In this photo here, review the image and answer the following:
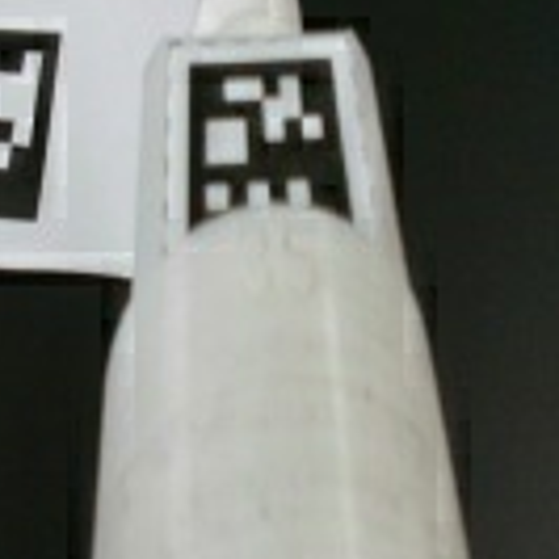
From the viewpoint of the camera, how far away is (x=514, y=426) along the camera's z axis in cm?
19.9

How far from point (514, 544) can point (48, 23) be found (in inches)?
7.17

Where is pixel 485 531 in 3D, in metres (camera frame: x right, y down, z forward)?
(0.057, 0.040, 0.188)

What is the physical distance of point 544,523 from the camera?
0.19 m

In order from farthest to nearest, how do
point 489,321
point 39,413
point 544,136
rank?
point 544,136 → point 489,321 → point 39,413

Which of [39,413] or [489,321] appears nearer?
[39,413]

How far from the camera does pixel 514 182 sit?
0.23 meters

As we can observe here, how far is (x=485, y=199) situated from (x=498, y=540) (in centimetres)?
6.8

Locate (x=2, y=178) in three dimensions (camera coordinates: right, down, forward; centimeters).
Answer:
(-9.1, -1.9, 21.4)

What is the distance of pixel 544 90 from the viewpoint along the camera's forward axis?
0.24 metres

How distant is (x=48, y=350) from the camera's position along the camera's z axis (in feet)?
0.64

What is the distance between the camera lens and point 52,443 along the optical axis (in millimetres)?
187

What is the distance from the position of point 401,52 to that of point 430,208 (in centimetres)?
4.0

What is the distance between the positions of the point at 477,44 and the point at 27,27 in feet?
0.53

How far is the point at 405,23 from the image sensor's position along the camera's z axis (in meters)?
0.25

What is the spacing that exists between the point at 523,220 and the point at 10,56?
178mm

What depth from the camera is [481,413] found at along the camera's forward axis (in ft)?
0.66

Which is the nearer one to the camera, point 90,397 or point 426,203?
point 90,397

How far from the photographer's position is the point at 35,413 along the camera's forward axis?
0.19 metres

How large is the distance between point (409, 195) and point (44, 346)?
121mm

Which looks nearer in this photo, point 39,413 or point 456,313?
point 39,413

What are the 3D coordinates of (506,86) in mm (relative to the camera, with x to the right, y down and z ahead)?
(80, -39, 243)

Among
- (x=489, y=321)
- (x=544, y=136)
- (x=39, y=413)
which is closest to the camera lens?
(x=39, y=413)
